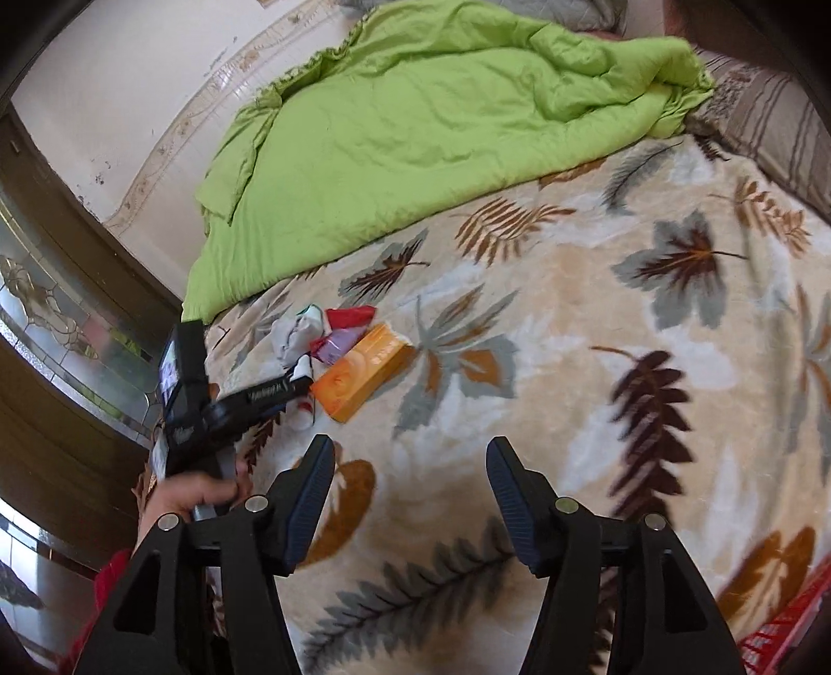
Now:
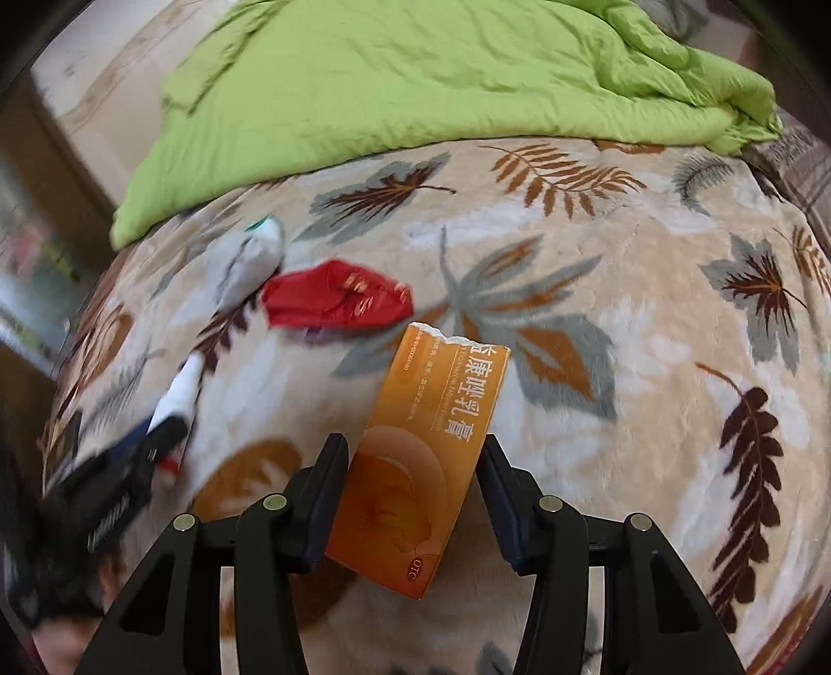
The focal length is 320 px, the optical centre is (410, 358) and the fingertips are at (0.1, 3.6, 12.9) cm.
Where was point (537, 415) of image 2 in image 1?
[468, 402]
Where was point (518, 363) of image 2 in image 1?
[459, 374]
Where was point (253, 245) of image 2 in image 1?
[303, 322]
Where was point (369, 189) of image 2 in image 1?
[375, 271]
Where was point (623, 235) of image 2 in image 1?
[533, 268]
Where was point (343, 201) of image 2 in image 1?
[359, 284]
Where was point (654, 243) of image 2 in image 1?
[556, 266]
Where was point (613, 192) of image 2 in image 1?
[532, 233]
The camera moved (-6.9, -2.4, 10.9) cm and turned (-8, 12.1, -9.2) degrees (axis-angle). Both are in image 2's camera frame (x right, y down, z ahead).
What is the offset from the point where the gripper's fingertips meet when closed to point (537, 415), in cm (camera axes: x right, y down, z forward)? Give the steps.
In image 1: (468, 402)
Lens distortion: small
With the camera's turn undone = (468, 402) rotated by (8, -12.1, 9.2) degrees = (396, 360)
Parallax in x = 396 - 537 = -141 px
Pixels from centre = 396 - 410 = -14 px
Depth = (focal length * move right - pixels from centre * move ahead) / parallax = (320 * (-6.9) - (-14) * 10.9) / (-141) = (-2208 - (-152.6)) / (-141) = -2055.4 / (-141) = 14.6 cm
Right of the camera ~ 6.2 cm
Down from the camera ~ 2.8 cm
From the fingertips = (right, down, depth) - fingertips = (6.2, 2.8, 14.6) - (0.1, 3.6, 12.9) = (6.1, -0.8, 1.7) cm
Between the fingers? no
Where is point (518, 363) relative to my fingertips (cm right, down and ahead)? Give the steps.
In image 1: (459, 374)
Lens distortion: small
With the camera's turn undone = (459, 374) rotated by (8, -12.1, 9.2) degrees = (392, 331)
Parallax in x = 392 - 518 = -126 px
Pixels from centre = 392 - 410 = -18 px
Depth = (focal length * move right - pixels from centre * move ahead) / parallax = (320 * (-6.9) - (-18) * 10.9) / (-126) = (-2208 - (-196.2)) / (-126) = -2011.8 / (-126) = 16.0 cm
Right of the camera ~ 5.6 cm
Down from the camera ~ 0.2 cm
From the fingertips = (right, down, depth) - fingertips = (5.6, 0.2, 16.0) - (0.1, 3.6, 12.9) = (5.5, -3.4, 3.1) cm
Between the fingers? no
